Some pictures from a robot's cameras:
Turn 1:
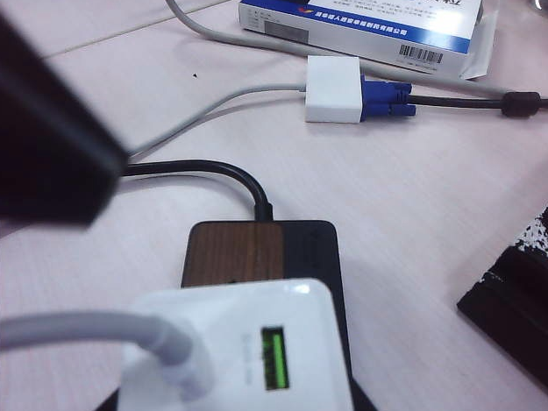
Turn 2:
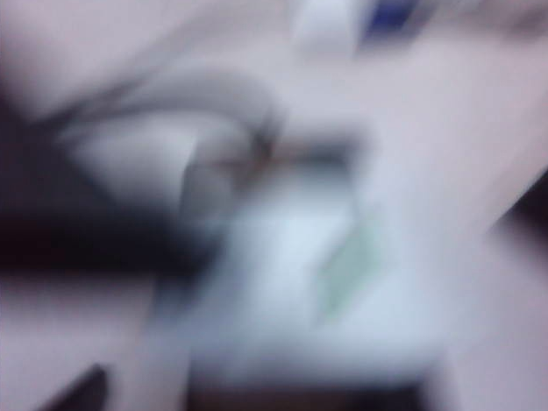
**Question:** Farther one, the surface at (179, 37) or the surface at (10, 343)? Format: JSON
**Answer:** {"result": "surface at (179, 37)"}

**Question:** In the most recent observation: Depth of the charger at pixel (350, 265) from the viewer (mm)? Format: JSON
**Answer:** {"result_mm": 162}

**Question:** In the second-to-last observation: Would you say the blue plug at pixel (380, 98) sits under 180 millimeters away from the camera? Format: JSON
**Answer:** {"result": false}

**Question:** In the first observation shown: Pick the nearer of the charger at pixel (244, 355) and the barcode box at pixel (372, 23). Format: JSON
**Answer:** {"result": "charger"}

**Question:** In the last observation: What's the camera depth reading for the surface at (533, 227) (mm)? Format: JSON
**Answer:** {"result_mm": 165}

